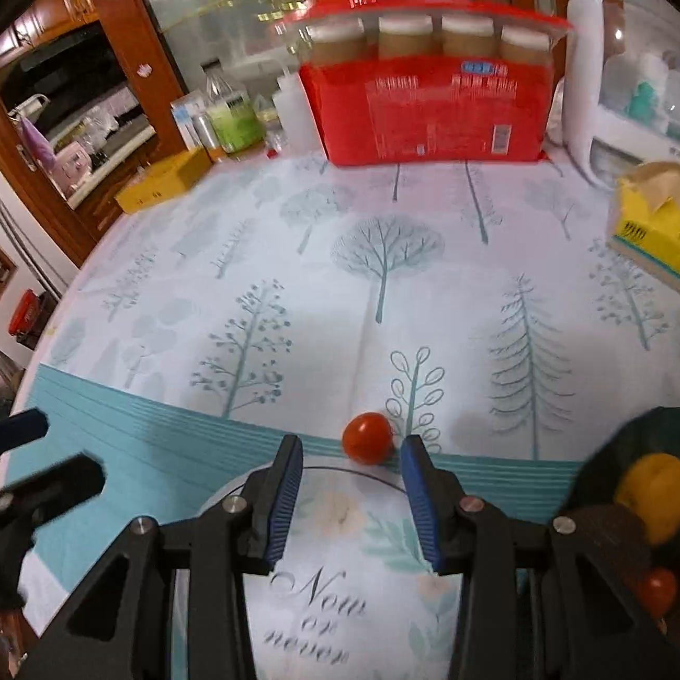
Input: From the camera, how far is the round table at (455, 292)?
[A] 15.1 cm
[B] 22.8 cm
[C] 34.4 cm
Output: B
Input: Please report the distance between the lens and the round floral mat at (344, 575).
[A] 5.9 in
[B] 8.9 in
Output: A
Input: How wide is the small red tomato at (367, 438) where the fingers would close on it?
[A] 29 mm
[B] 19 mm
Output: A
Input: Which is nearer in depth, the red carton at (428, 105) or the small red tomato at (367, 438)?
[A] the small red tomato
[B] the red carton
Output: A
